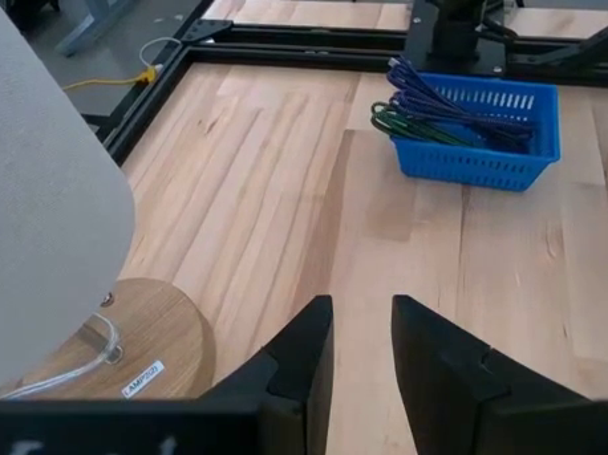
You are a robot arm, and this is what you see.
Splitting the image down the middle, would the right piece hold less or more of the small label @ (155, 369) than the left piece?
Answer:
less
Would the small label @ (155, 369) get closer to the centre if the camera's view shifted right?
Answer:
no
